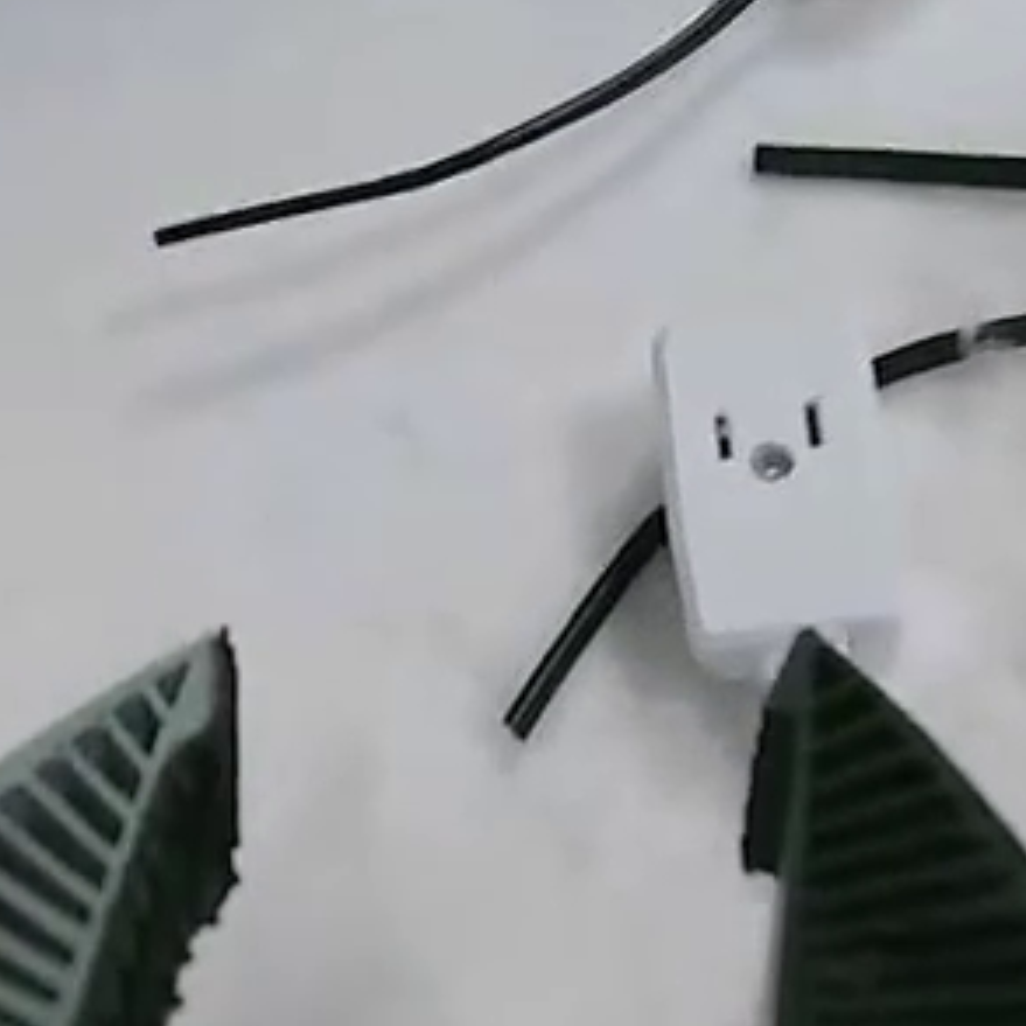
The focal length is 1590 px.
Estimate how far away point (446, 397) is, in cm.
23.4
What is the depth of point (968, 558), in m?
0.20
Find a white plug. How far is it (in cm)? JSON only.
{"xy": [782, 477], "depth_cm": 19.5}
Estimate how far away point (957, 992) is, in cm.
9.2
